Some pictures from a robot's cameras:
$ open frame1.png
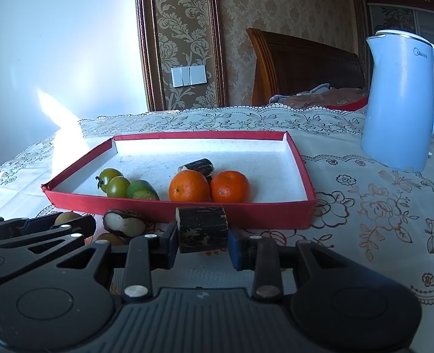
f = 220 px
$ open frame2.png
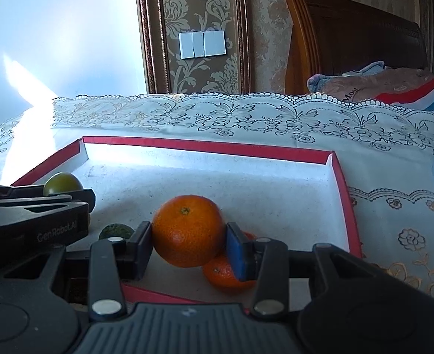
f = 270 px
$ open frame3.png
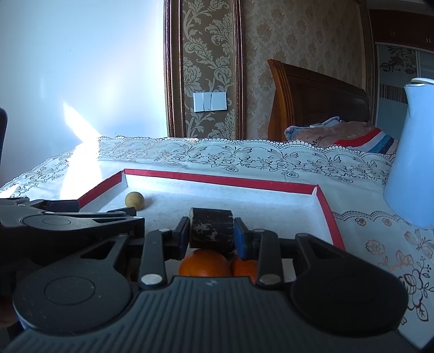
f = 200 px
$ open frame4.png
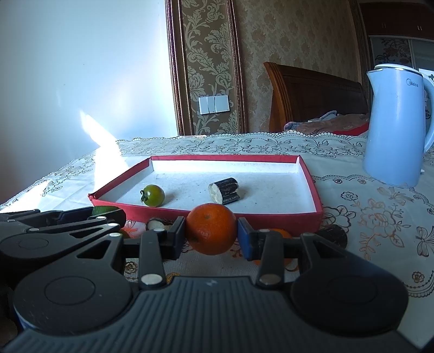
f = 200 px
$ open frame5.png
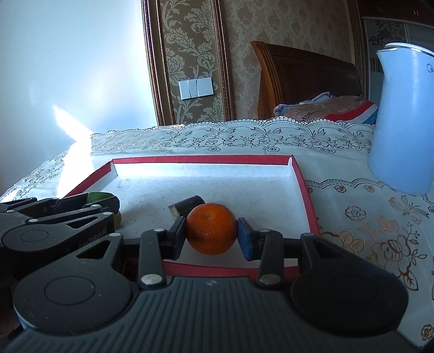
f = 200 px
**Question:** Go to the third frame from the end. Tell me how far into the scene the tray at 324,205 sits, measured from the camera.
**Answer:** about 0.22 metres

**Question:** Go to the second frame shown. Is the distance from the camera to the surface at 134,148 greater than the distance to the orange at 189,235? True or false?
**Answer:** true

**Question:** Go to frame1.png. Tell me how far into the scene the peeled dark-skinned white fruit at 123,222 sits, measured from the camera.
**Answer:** about 0.18 metres

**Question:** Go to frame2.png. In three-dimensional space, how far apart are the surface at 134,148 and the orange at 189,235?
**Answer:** about 0.23 metres

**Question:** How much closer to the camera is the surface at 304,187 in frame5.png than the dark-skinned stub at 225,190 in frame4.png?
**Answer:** 0.07 metres

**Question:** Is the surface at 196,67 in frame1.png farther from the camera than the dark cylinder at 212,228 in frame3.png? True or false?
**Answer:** true

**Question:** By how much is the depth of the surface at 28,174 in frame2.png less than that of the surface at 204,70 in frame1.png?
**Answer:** 0.72 metres

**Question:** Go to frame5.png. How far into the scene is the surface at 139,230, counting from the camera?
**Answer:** about 0.22 metres

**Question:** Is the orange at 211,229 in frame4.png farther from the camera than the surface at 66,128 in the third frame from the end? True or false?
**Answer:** false

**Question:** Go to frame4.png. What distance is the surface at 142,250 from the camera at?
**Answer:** about 0.07 metres

